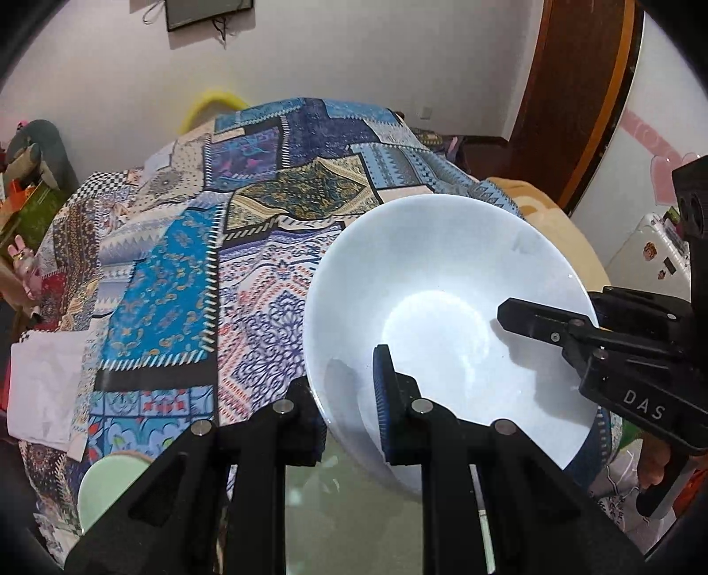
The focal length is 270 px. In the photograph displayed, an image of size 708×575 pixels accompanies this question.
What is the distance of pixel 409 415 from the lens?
0.232 feet

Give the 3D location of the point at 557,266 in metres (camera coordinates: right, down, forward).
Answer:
(0.101, -0.010, 0.107)

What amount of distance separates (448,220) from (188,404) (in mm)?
257

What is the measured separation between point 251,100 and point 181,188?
0.912 meters

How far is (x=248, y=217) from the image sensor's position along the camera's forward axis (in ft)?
1.133

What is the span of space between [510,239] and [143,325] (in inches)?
14.05

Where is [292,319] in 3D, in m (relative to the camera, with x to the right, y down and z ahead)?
(-0.057, 0.030, 0.244)

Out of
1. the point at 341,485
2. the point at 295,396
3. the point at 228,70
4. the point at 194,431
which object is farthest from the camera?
the point at 228,70

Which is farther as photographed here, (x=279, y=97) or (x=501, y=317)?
(x=279, y=97)

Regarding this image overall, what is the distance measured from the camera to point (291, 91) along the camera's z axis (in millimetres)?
1076

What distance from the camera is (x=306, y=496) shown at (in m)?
0.159

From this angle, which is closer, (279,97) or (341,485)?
(341,485)

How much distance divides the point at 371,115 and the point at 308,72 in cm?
80.2

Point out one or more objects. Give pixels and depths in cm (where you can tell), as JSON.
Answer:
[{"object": "white bowl", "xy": [443, 283], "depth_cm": 13.4}, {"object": "white cloth", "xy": [40, 394]}, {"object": "patchwork bedspread", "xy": [186, 274], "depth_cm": 29.0}, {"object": "wooden door", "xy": [571, 89]}, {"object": "smaller green dish", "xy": [106, 482]}]

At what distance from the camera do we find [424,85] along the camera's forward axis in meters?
1.266

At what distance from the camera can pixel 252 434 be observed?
6.1cm

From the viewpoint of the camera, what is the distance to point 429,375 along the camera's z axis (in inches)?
4.55

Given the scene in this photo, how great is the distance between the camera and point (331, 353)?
0.095m
